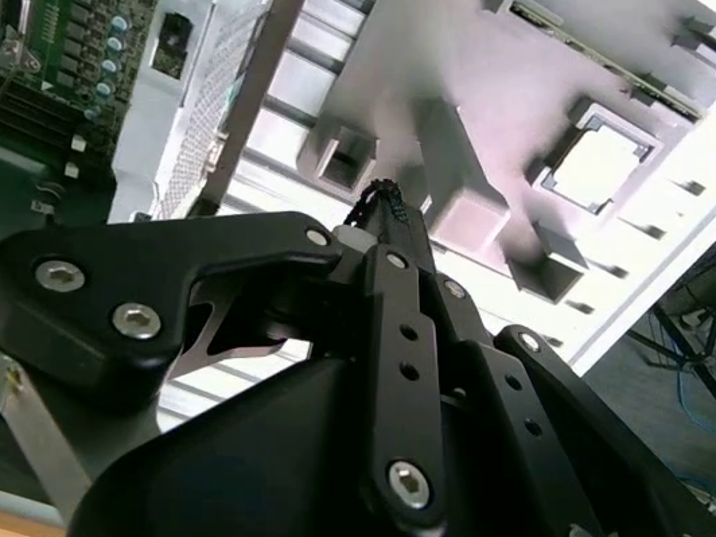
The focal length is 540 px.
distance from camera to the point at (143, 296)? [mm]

80 millimeters

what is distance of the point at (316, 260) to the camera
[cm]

11 centimeters

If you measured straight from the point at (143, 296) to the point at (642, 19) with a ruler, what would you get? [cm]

34 centimeters

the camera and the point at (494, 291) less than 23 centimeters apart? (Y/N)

N

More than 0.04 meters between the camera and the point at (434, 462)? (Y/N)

Y

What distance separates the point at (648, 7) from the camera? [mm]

306 millimeters

